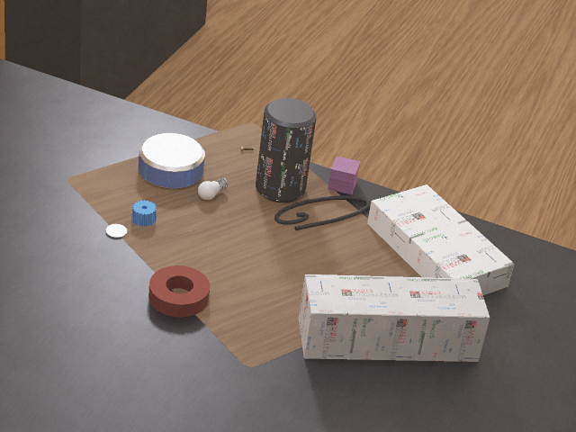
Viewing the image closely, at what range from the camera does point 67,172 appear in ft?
5.767

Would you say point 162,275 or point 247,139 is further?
point 247,139

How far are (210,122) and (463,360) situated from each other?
1.919 meters

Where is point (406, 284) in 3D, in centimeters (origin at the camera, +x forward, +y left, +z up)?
(154.0, -13.4, -7.8)

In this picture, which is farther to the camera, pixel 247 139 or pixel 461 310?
pixel 247 139

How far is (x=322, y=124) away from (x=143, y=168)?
1.715 meters

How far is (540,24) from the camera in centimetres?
400.0

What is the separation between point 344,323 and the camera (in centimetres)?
149.7

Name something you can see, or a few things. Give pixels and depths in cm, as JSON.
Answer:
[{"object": "bulb", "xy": [211, 188], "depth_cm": 172.9}]

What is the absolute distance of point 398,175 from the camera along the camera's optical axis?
129.45 inches

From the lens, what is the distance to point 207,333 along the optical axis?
5.052ft

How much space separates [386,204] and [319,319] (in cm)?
27.3

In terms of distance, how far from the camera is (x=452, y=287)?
1.545m

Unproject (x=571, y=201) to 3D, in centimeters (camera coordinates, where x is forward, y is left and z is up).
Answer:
(328.4, -68.2, 3.6)

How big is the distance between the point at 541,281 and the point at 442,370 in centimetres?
22.5

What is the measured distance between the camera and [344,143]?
11.075 feet

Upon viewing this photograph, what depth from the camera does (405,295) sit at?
1.525 metres
